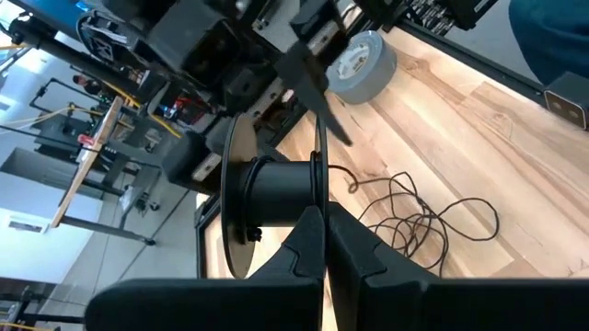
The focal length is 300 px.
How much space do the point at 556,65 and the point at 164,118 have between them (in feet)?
3.642

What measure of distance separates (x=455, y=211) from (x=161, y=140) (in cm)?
347.8

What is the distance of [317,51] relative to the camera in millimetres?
238

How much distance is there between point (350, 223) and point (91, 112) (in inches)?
161.70

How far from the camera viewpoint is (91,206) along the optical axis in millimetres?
4015

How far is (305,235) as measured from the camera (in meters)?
0.078

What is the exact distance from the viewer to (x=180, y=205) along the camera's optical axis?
10.529ft

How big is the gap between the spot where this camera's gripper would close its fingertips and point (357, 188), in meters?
0.408

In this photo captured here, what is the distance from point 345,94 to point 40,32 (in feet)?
2.981

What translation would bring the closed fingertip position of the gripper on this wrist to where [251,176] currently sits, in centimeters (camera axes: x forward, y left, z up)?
(1.9, 3.0, 1.6)

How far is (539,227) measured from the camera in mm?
304

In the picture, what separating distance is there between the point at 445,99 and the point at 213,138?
1.226ft

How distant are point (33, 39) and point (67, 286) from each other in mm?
5717

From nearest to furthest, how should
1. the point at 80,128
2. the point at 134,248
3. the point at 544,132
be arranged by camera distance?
the point at 544,132 < the point at 80,128 < the point at 134,248

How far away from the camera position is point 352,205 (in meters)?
0.500

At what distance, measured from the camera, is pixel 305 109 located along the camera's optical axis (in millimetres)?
711

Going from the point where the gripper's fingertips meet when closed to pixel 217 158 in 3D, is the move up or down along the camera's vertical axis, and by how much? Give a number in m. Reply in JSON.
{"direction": "up", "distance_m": 0.027}

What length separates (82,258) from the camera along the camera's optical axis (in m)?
5.366

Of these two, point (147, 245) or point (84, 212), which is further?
point (84, 212)

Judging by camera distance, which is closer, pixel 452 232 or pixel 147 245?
pixel 452 232

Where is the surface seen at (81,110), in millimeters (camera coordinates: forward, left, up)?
(3419, 2497, 668)

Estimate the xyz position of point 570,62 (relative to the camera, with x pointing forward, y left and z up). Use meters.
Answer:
(0.524, -0.485, 0.187)

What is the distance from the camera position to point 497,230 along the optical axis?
0.330 m

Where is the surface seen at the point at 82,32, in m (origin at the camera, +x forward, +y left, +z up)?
(0.417, 0.304, 0.192)

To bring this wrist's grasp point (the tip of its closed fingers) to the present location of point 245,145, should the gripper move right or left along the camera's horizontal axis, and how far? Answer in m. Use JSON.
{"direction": "left", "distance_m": 0.033}

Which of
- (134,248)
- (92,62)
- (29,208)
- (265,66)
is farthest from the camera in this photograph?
(29,208)

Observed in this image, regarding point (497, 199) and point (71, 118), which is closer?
point (497, 199)
